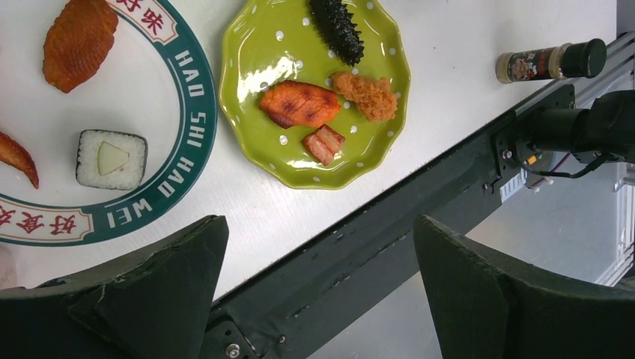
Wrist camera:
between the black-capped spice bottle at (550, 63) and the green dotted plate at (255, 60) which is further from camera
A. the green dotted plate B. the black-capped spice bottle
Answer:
B.
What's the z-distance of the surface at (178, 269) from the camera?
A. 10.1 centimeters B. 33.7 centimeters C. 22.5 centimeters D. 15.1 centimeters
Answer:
A.
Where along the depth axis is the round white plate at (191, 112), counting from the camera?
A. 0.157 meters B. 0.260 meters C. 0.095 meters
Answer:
B.
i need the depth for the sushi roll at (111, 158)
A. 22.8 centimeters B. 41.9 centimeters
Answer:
A.
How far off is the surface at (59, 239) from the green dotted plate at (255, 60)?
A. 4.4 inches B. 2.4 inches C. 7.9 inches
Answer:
C.
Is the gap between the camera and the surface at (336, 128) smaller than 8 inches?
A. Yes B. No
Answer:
B.
